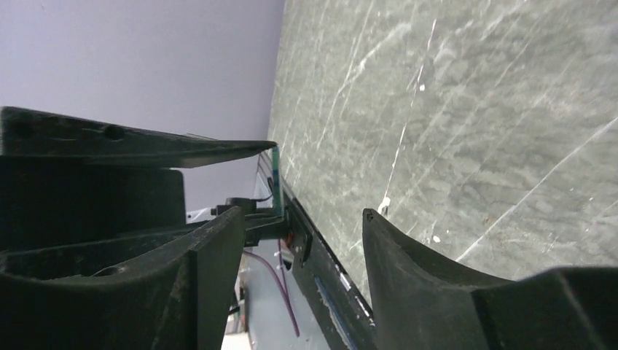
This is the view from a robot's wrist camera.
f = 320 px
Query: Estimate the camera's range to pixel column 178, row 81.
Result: About 70.9 cm.
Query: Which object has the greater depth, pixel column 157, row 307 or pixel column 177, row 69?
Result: Pixel column 177, row 69.
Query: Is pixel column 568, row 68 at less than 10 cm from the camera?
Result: No.
